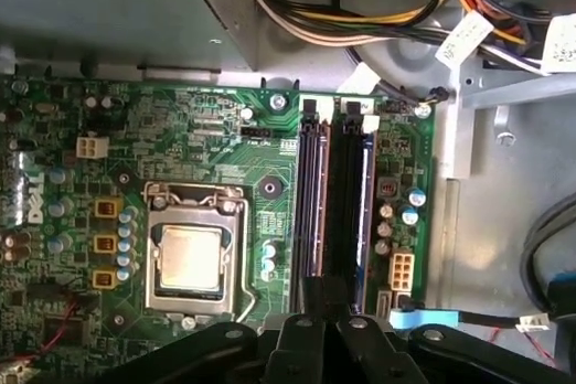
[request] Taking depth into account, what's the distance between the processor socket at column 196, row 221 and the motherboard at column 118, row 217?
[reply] Around 1.6 inches, point to point.
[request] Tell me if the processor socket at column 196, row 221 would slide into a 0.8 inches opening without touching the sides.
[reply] no
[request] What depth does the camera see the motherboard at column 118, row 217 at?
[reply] Its depth is about 8.8 inches.
